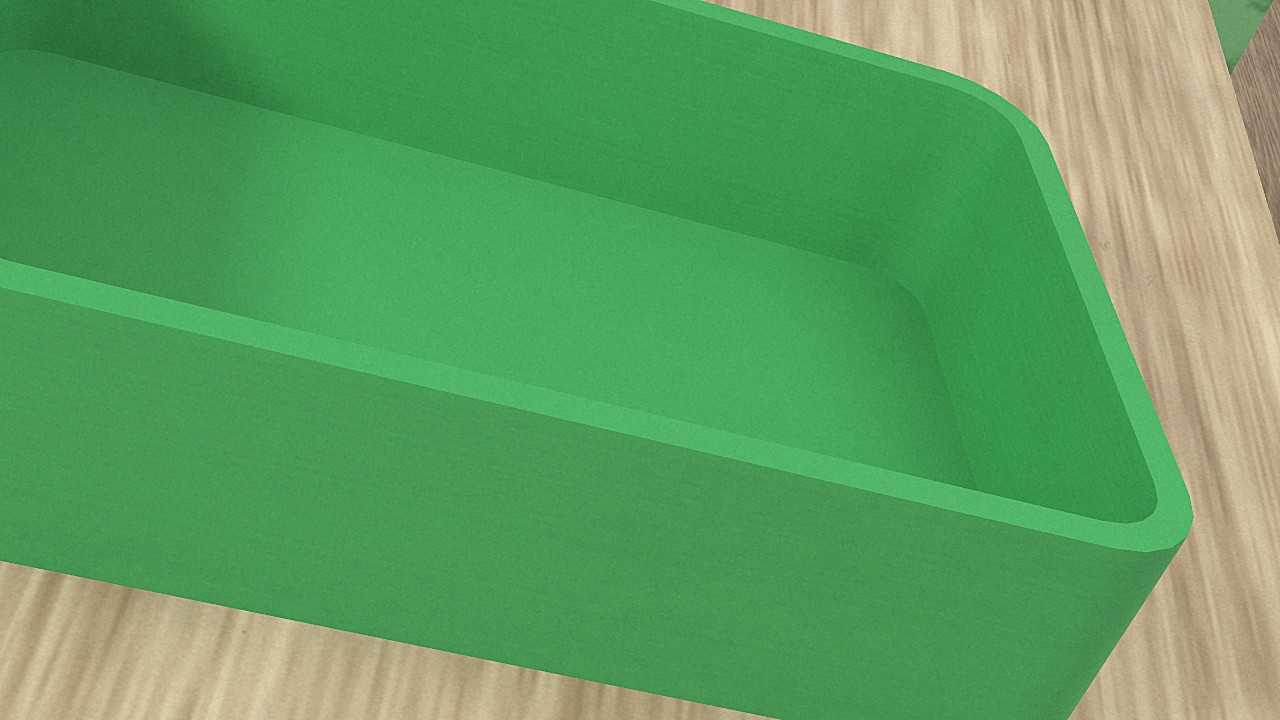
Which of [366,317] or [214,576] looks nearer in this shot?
[214,576]

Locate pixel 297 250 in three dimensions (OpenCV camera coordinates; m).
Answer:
(-0.056, -0.018, 0.386)

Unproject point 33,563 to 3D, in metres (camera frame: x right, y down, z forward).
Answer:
(-0.081, 0.027, 0.312)

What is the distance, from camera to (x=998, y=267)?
41.4 cm

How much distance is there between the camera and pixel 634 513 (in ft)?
1.034

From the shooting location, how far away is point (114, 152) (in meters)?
0.389

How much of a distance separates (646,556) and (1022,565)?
53 mm

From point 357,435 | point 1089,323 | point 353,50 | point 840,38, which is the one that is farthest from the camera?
point 840,38

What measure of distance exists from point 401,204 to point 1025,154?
0.110 metres

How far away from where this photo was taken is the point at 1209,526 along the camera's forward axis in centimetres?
42.4

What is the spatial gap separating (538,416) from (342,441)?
0.026 meters

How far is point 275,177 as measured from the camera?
40.0 centimetres

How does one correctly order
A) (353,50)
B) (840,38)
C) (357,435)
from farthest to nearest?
(840,38)
(353,50)
(357,435)

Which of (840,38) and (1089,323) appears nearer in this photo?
(1089,323)

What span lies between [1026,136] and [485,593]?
15.1 cm

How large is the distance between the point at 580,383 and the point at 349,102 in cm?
7.2

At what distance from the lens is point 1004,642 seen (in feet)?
1.101

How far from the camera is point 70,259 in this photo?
1.190 feet

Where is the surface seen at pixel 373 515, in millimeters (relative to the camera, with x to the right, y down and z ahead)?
(-35, 21, 312)

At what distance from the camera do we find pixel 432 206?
0.410m

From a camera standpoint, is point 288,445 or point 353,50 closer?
point 288,445

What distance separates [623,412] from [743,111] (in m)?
0.127

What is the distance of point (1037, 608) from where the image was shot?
1.089ft
